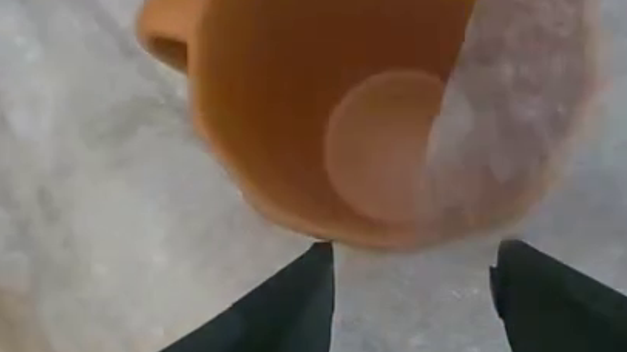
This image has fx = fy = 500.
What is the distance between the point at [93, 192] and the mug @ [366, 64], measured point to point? 124 mm.
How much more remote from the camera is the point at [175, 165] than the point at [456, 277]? 33 mm.
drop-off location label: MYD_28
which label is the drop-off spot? MYD_28
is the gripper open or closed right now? It's open, with a clear gap between the two fingers.
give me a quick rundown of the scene An orange mug is seen from above against a mottled grey-white surface, with its handle at the upper left. A hazy, whitish patch covers the right part of the mug, and the image is a bit blurry. Two dark gripper fingers come in from the bottom edge.
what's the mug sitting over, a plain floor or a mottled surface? over a mottled surface
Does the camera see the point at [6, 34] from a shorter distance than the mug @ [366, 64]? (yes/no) No.
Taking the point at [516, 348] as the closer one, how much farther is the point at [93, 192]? 125 mm.
